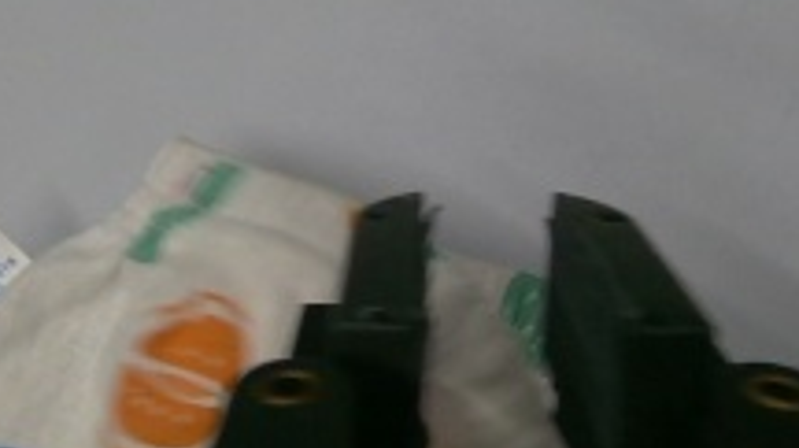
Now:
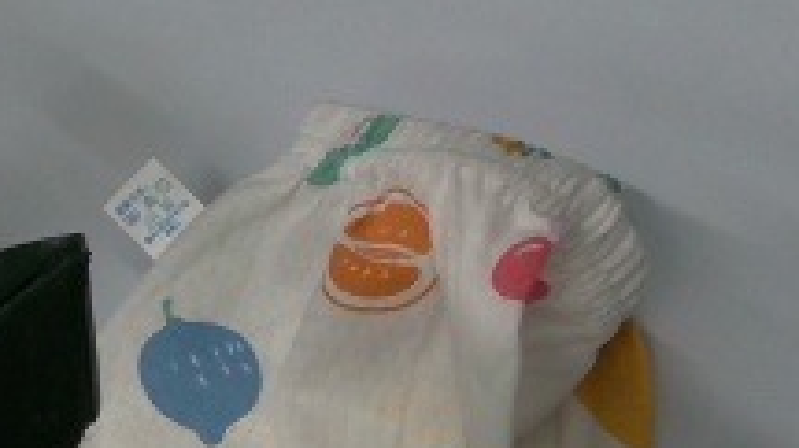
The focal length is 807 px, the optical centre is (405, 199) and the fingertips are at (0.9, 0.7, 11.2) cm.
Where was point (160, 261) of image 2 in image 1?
out of view
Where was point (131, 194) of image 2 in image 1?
out of view
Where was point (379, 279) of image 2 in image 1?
[173, 422]
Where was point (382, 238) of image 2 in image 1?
[186, 363]
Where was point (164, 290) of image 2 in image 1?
out of view
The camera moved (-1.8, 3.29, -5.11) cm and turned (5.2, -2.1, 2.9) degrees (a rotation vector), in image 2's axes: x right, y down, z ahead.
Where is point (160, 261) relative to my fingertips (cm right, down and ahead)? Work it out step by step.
Same point in image 1: out of view, so can't triangulate
Estimated depth ≈ 20.9 cm
Right of the camera = (x − centre x) × depth ÷ focal length = (160 − 405) × 20.9 ÷ 807 = -6.3 cm
Down from the camera = (y − centre y) × depth ÷ focal length = (261 − 199) × 20.9 ÷ 807 = 1.6 cm
From the fingertips = (right, down, depth) − fingertips = (-6.3, 1.6, 20.9) − (0.9, 0.7, 11.2) = (-7.2, 0.9, 9.7) cm
Would closing now pinch that exact spot? no
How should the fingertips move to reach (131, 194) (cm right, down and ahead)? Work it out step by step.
Same point in image 1: out of view, so can't triangulate
Estimated depth ≈ 23.5 cm
Right of the camera = (x − centre x) × depth ÷ focal length = (131 − 405) × 23.5 ÷ 807 = -8.0 cm
Down from the camera = (y − centre y) × depth ÷ focal length = (194 − 199) × 23.5 ÷ 807 = -0.1 cm
From the fingertips = (right, down, depth) − fingertips = (-8.0, -0.1, 23.5) − (0.9, 0.7, 11.2) = (-8.9, -0.8, 12.3) cm
Would closing now pinch that exact spot? no
